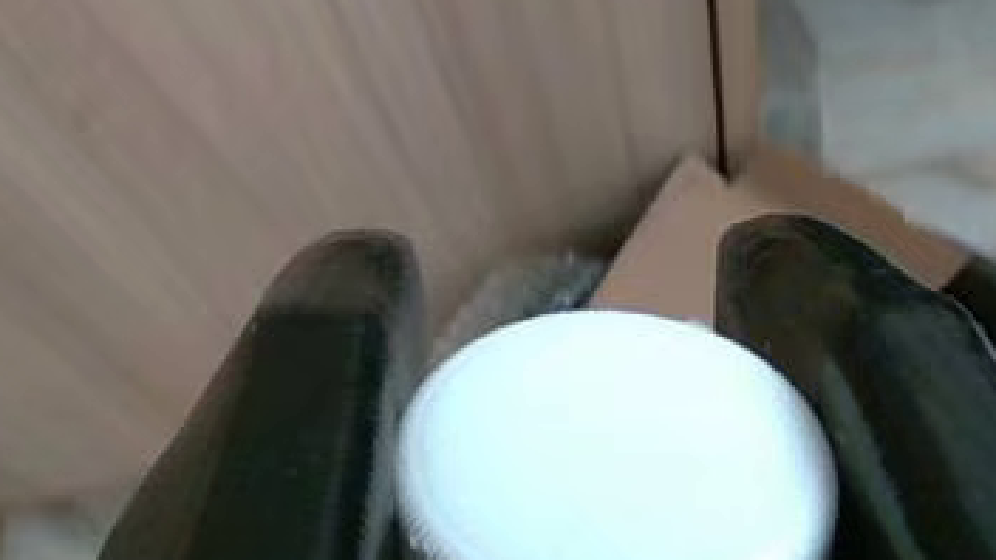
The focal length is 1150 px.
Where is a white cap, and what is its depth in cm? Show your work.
Pixel: (621, 482)
Edge pixels: (406, 547), (827, 547)
Size in pixels = 827 - 406 = 421 px
Real size ≈ 2.5 cm
Depth = focal length * real size / size in pixels = 1150 * 2.5 / 421 = 6.8 cm
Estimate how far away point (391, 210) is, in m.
0.513
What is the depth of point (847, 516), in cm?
6.8
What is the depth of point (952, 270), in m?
0.484
